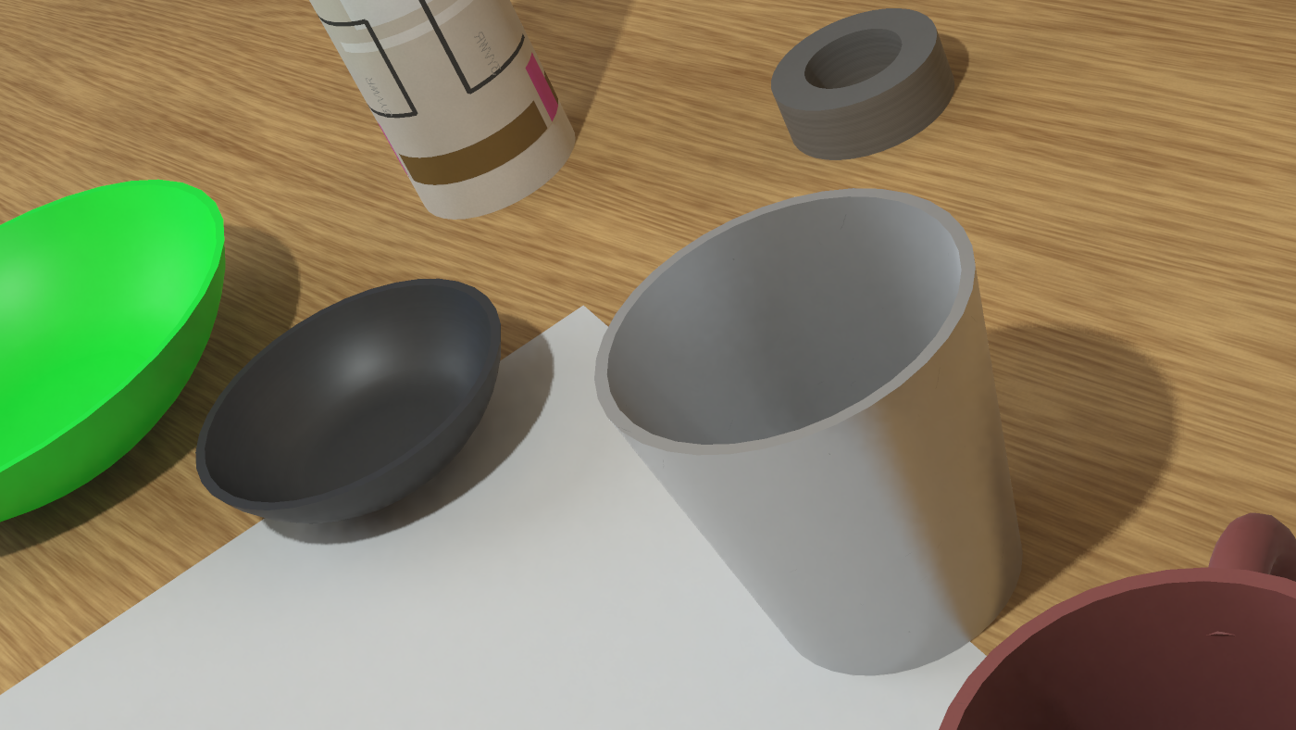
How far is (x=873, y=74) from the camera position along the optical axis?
2.138 ft

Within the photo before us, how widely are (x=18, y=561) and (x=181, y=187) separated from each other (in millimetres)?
142

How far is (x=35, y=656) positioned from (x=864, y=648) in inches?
10.57

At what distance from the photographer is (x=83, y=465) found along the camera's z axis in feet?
2.019

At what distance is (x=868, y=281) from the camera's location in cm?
46.4

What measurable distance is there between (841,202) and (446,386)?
0.613 ft

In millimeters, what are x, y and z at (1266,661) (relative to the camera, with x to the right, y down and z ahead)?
(102, 49, 331)

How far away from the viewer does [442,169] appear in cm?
67.6

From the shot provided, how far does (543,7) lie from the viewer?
793 millimetres

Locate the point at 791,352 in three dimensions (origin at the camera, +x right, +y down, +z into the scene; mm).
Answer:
(34, -3, 477)

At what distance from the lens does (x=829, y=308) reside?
47.2cm

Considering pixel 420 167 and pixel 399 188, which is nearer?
pixel 420 167

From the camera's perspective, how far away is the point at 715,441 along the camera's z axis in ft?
1.545

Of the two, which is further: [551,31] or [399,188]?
[551,31]

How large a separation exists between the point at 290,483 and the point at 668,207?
0.149 m

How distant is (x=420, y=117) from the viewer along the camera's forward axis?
2.174ft

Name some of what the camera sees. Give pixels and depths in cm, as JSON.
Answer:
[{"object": "bowl", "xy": [354, 404], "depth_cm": 61.6}]

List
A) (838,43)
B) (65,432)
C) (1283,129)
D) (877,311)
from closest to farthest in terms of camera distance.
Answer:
1. (877,311)
2. (1283,129)
3. (65,432)
4. (838,43)
